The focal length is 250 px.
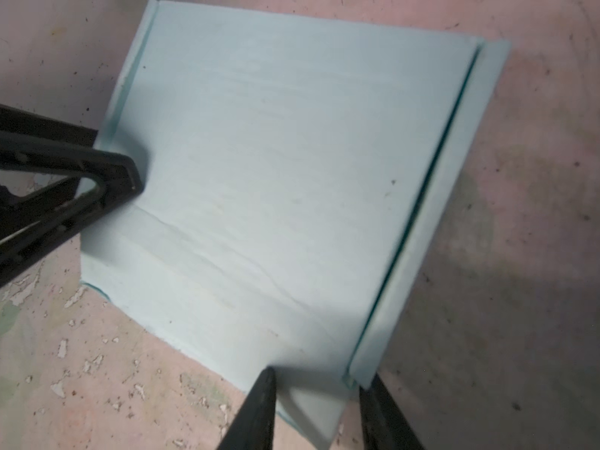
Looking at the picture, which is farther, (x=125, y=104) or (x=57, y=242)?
(x=125, y=104)

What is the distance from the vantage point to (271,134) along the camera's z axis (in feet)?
0.317

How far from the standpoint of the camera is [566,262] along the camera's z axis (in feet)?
0.290

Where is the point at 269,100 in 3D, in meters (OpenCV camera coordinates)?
(-0.011, -0.044, 0.099)

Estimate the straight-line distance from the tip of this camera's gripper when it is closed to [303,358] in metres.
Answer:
0.015

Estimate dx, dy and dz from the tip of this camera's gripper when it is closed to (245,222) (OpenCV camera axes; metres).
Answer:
(-0.024, -0.055, 0.004)

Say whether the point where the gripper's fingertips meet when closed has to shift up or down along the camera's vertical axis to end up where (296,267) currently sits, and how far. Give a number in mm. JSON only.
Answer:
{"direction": "up", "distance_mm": 40}

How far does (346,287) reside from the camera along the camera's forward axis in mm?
80

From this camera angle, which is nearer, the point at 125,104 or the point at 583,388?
the point at 583,388

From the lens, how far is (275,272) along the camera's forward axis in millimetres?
90

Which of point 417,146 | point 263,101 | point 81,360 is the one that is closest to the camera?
point 417,146

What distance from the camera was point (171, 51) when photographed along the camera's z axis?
4.83 inches

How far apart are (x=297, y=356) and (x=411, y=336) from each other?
0.170 feet

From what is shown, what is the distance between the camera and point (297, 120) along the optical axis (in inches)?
3.68

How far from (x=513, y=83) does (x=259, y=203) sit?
0.381 ft

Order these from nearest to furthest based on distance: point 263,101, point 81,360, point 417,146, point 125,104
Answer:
point 417,146
point 263,101
point 125,104
point 81,360

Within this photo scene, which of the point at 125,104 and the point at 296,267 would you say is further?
the point at 125,104

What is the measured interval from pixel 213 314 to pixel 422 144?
93 millimetres

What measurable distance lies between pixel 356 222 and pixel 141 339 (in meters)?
0.154

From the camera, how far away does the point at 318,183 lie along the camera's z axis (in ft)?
0.285

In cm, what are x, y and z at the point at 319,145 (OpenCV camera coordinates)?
(0.7, -2.6, 8.9)

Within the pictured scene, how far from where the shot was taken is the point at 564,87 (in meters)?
0.097

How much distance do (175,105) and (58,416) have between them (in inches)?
8.31

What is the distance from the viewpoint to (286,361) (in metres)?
0.086

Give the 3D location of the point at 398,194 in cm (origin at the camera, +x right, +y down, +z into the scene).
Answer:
(3.1, -0.9, 7.7)

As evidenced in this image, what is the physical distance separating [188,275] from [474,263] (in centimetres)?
11.6

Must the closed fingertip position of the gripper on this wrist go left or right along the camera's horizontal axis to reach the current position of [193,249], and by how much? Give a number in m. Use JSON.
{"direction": "left", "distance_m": 0.047}
